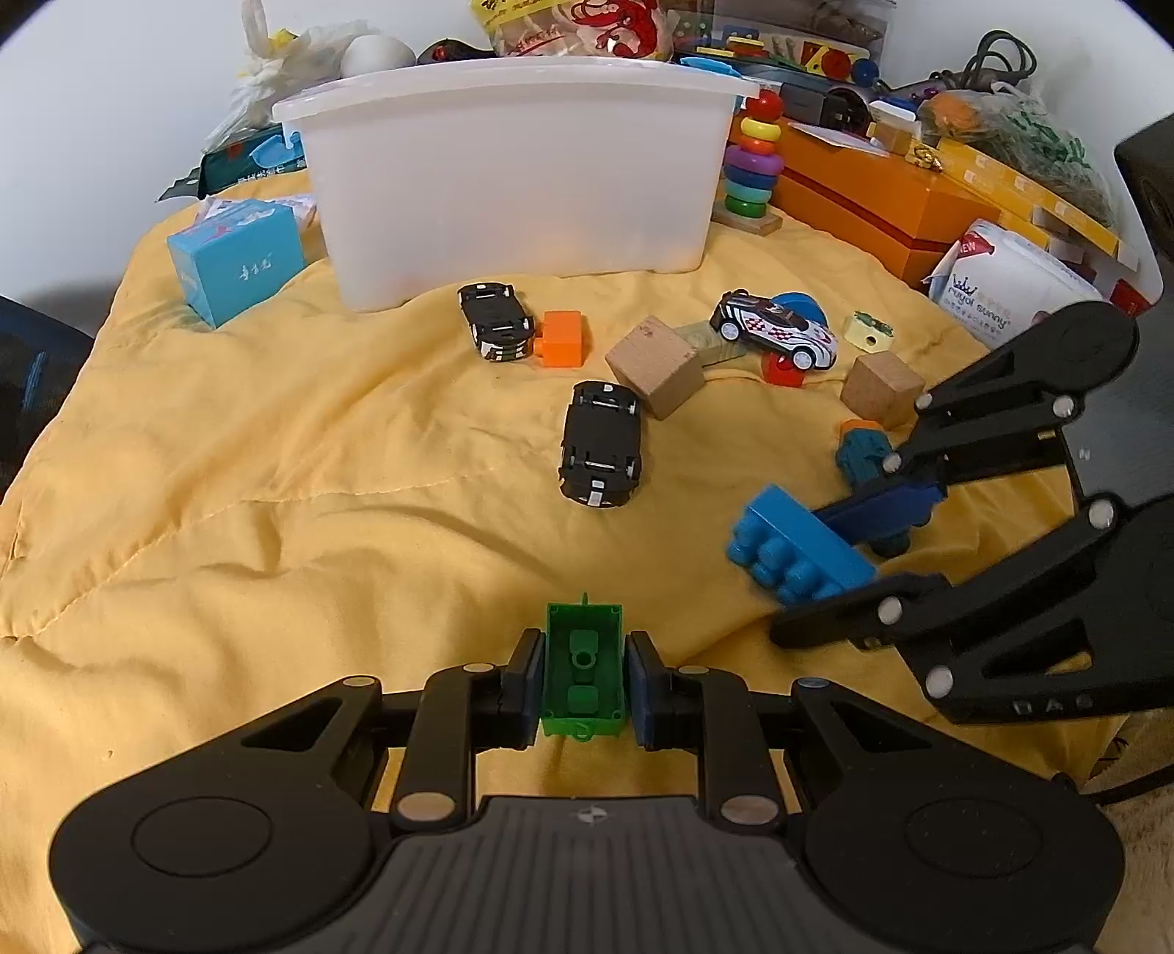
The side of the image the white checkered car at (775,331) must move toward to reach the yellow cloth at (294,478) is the left.
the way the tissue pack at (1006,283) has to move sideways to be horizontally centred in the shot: left.
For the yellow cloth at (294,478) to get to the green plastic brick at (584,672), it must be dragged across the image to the right.
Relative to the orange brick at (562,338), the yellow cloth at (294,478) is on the left in the image.
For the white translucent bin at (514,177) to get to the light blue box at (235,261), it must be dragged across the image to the left.
